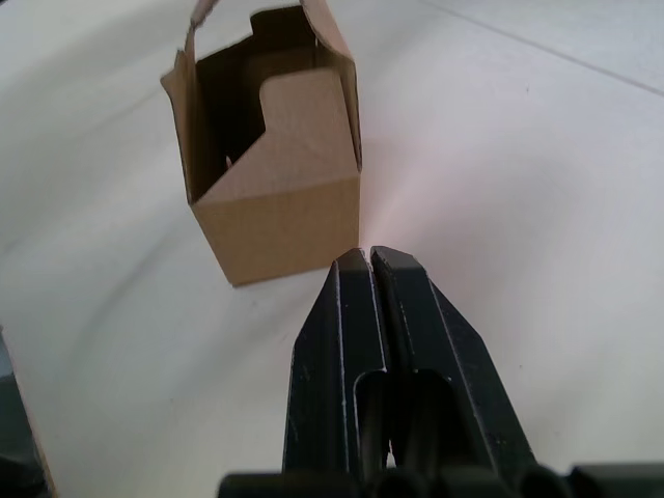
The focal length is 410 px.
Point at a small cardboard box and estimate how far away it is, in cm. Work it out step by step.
Location: (266, 108)
Edge pixels: (180, 151), (357, 113)
Size in the image = √((357 - 180)² + (151 - 113)²) = 181 px
Real size ≈ 6.4 cm
Depth = focal length · real size / size in the image = 410 · 6.4 / 181 = 14.5 cm
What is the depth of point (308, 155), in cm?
14.6
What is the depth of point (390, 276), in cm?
7.5
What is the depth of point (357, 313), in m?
0.07
